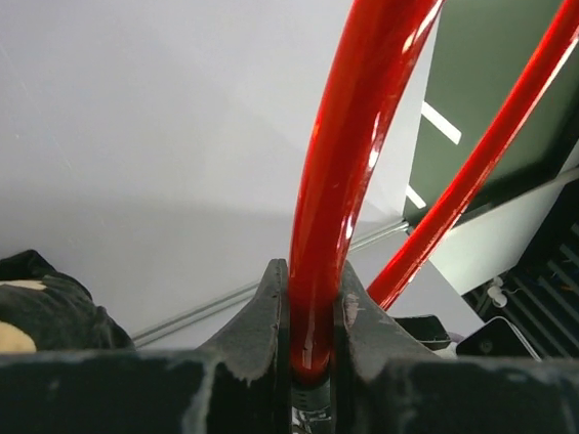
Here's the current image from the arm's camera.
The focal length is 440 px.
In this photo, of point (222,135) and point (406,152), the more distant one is point (406,152).
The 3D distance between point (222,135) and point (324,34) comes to 24.4 centimetres.
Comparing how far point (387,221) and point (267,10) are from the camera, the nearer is point (267,10).
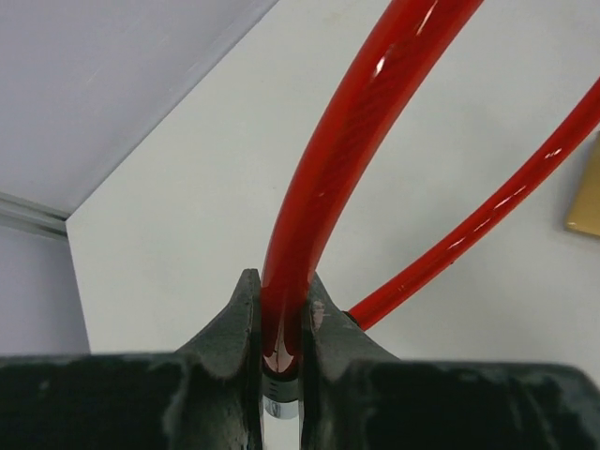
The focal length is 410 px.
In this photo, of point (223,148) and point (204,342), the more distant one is point (223,148).
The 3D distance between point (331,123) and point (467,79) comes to 29.6 centimetres.
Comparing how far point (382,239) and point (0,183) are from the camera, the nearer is point (382,239).
